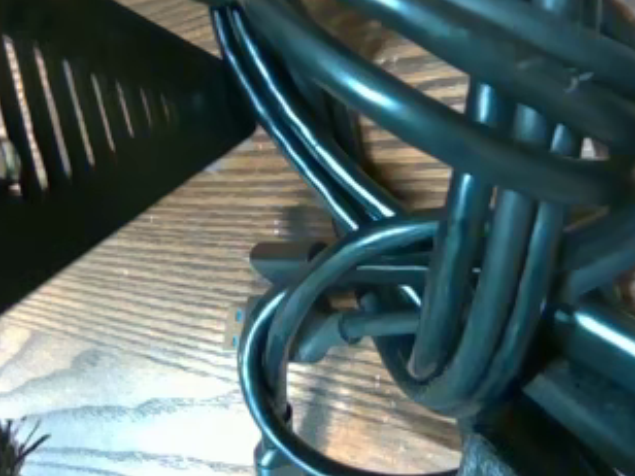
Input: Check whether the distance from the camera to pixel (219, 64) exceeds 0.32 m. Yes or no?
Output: no
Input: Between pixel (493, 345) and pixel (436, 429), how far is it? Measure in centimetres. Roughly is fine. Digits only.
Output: 5
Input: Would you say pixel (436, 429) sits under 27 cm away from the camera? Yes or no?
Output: yes
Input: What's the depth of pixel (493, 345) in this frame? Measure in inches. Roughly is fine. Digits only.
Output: 4
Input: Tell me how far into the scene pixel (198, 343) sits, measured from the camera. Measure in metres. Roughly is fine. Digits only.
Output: 0.19
